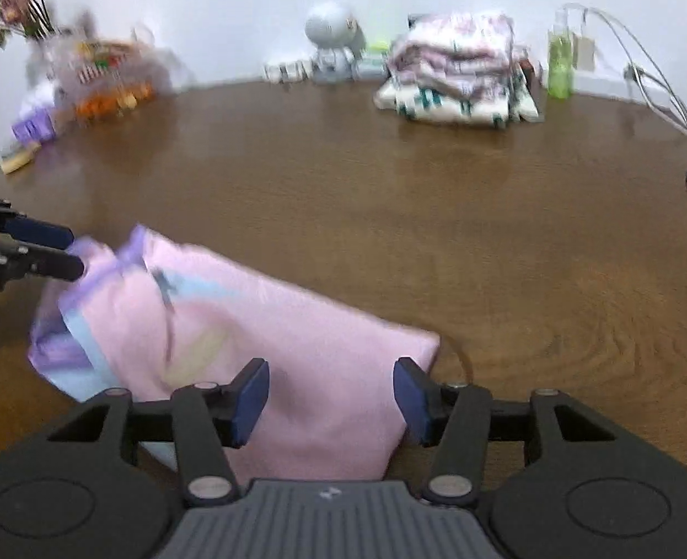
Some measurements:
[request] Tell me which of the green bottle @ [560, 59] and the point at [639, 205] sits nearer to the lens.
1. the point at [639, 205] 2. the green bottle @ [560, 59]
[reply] 1
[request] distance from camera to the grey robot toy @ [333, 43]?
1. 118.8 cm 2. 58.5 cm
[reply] 2
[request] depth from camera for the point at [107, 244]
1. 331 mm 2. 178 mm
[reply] 1
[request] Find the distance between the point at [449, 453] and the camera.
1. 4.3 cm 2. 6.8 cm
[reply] 2
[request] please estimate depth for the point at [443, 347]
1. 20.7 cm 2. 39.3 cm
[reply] 1
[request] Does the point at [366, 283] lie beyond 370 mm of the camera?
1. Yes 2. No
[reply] 2
